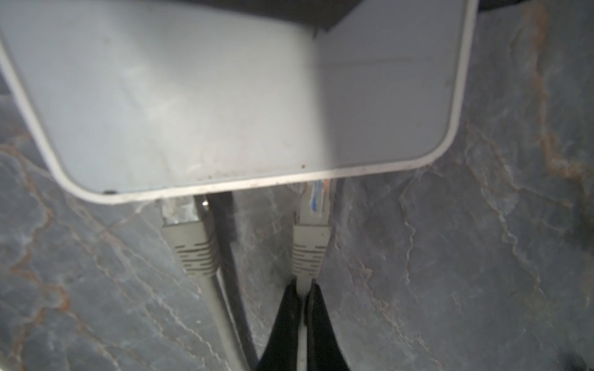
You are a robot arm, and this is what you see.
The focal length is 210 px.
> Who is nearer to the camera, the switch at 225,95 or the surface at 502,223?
switch at 225,95
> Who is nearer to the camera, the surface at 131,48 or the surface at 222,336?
surface at 131,48
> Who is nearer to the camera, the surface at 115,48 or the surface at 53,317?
surface at 115,48
